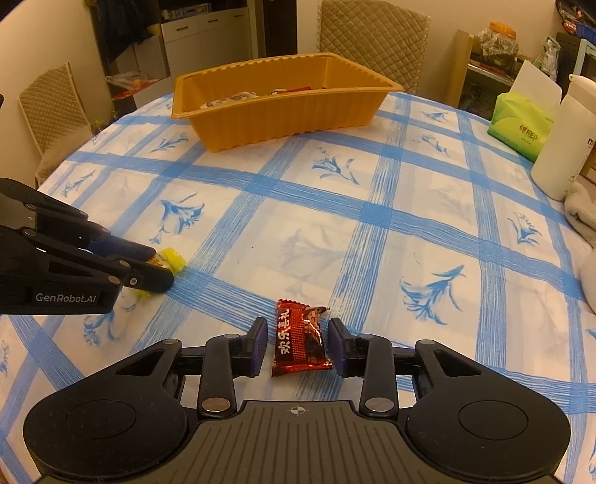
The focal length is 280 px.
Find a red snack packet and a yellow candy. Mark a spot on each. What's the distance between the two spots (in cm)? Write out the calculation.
Red snack packet: at (298, 342), depth ≈ 14.0 cm
Yellow candy: at (171, 259), depth ≈ 19.3 cm
Difference across the image ≈ 10.3 cm
Depth difference = 19.3 − 14.0 = 5.3 cm
Total distance = √(difference across the image² + depth difference²) = √(10.3² + 5.3²) = 11.6 cm
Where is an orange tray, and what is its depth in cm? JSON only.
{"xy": [291, 115], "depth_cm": 28.4}
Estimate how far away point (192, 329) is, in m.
0.172
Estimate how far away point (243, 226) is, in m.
0.226
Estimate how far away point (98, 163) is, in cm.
31.9
